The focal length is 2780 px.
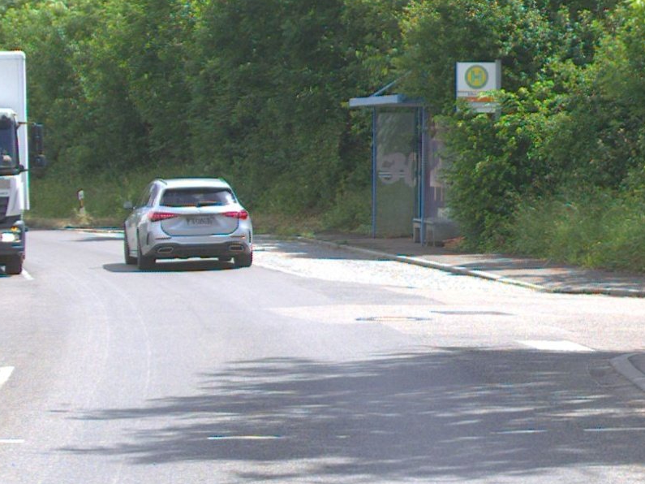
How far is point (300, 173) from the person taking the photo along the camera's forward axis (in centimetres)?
7251

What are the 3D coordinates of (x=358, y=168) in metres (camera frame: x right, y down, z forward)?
(0.85, -1.73, 66.00)

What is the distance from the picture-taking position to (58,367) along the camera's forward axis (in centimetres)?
2199

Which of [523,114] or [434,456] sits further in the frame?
[523,114]

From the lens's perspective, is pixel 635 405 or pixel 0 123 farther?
pixel 0 123

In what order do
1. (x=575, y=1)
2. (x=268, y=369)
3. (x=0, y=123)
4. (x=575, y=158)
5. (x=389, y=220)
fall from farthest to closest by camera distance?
1. (x=389, y=220)
2. (x=575, y=1)
3. (x=575, y=158)
4. (x=0, y=123)
5. (x=268, y=369)

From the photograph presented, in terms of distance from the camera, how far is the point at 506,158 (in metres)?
49.8

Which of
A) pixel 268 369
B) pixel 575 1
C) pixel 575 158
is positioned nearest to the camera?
pixel 268 369

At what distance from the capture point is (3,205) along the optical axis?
4326cm

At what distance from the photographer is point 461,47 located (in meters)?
50.9

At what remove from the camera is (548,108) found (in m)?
49.8

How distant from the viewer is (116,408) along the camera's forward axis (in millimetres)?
17922

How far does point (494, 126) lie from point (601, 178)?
3.14 meters

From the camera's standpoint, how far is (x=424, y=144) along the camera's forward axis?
56960 mm

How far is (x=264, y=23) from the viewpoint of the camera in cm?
6850

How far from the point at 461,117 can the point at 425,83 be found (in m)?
2.34

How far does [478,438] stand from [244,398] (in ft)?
10.7

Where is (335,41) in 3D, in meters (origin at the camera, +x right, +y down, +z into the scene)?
(0.31, -4.73, 66.19)

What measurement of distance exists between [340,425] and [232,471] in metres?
2.51

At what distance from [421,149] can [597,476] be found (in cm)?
4360

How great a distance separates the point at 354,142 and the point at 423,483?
52.5 m

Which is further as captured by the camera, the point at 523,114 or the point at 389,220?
the point at 389,220

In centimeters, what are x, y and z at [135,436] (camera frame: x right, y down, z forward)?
(-108, 112, 1615)
